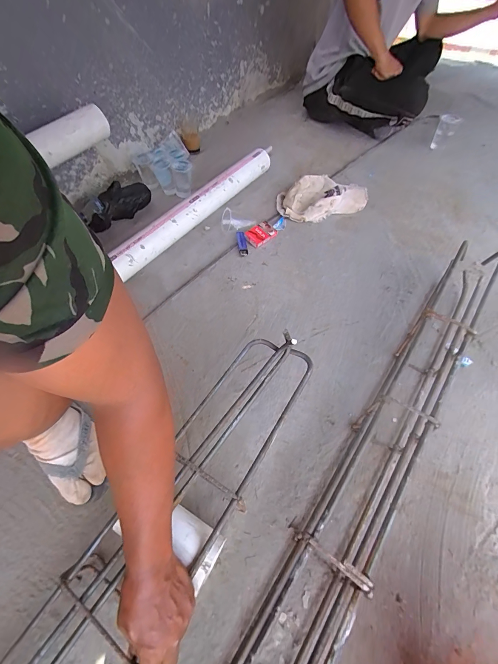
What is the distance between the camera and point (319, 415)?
23.70 inches

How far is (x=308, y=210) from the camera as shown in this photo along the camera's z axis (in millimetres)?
968

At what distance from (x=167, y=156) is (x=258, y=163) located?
0.331m

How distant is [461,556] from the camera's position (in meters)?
0.480

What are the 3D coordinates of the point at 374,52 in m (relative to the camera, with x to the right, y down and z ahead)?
(0.471, -1.066, 1.193)

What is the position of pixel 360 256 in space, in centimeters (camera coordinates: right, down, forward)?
(31.4, -21.5, 88.0)

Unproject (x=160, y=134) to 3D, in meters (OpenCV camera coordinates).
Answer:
(-0.355, -0.782, 1.181)

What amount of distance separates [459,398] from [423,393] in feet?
0.271

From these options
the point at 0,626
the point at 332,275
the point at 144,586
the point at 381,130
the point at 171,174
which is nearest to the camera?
the point at 144,586

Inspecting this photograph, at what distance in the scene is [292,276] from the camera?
0.831 metres

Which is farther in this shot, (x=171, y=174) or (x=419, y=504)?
(x=171, y=174)

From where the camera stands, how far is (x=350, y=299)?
0.785m

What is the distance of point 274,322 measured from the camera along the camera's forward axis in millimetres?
732

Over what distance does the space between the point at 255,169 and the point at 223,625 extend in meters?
1.213

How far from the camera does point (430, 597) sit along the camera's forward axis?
1.479ft

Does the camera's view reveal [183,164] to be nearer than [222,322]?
No

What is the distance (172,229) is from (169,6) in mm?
843

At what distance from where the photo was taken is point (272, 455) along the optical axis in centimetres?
55.5

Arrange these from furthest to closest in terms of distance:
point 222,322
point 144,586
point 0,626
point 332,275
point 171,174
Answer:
point 171,174 → point 332,275 → point 222,322 → point 0,626 → point 144,586

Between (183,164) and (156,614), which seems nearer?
(156,614)

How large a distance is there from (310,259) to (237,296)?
24.7 cm

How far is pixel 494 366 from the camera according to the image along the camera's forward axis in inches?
26.66

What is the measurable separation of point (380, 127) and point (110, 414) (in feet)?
4.924
